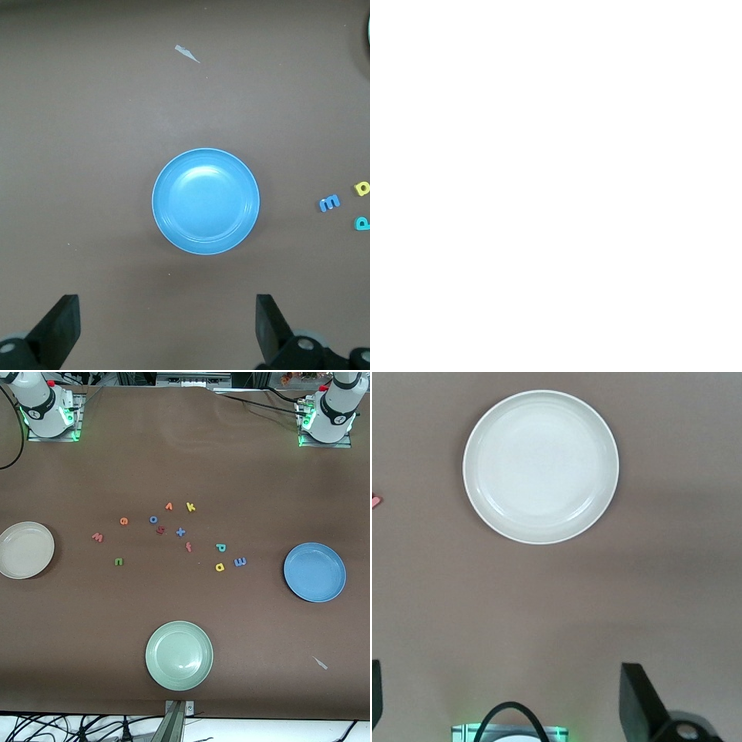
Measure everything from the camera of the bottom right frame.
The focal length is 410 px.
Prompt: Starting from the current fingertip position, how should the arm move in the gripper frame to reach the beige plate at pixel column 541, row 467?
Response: 0.027 metres to the right, 0.089 metres up and 0.386 metres forward

